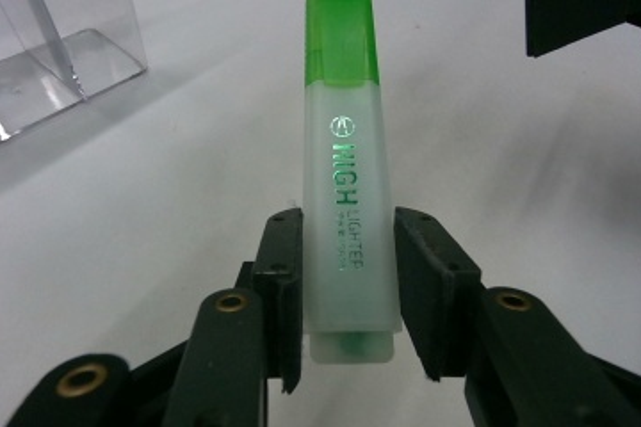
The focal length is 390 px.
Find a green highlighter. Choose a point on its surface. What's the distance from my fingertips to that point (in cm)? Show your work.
Where the fingertips would meet: pixel (349, 239), depth ≈ 11.4 cm
Green highlighter: pixel (351, 317), depth ≈ 7.8 cm
Ahead = object depth − fingertip depth = 7.8 − 11.4 = -3.6 cm
Right of the fingertips ≈ -0.2 cm
Down from the fingertips ≈ 1.4 cm
Total distance = √(ahead² + right² + down²) = √((-3.6)² + (-0.2)² + 1.4²) = 3.9 cm
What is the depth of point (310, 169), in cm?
9.1
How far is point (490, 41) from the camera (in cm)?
30.1
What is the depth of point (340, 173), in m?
0.090
